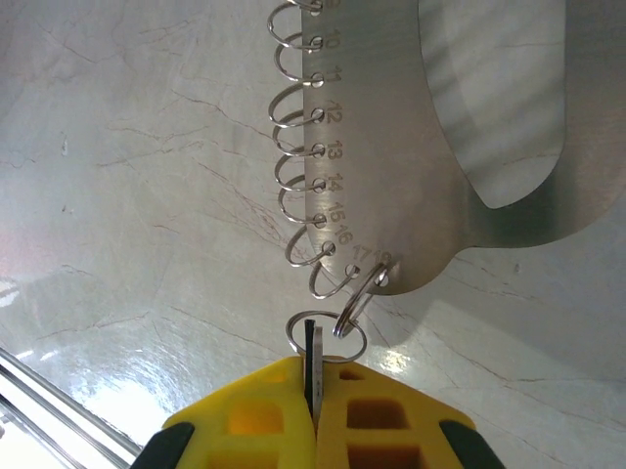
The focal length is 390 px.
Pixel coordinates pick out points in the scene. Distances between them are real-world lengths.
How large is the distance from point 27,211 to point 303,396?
25.7 cm

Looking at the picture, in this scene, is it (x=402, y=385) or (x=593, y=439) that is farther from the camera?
(x=593, y=439)

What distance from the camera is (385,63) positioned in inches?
4.21

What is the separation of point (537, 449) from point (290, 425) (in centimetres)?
8.4

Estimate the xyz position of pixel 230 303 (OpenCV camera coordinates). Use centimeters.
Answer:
(-3.3, 2.8, 16.1)

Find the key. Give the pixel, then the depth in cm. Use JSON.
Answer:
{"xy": [311, 344], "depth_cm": 8.1}

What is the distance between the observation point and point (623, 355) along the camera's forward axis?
0.09 metres

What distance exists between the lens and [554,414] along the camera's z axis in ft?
0.34

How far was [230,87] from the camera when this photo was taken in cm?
14.4

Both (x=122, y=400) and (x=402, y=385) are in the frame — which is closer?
(x=402, y=385)

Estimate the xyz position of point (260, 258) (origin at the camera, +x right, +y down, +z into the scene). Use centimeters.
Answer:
(-1.8, 0.9, 14.9)

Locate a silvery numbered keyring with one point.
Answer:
(390, 148)

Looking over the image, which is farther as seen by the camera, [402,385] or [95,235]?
[95,235]

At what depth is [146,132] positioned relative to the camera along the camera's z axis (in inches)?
6.84

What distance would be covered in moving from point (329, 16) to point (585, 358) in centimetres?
11.6

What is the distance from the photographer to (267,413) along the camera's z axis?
0.236 feet

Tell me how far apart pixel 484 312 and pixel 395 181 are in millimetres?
45

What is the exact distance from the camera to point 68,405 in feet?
0.84

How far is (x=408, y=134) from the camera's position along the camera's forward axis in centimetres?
10.7
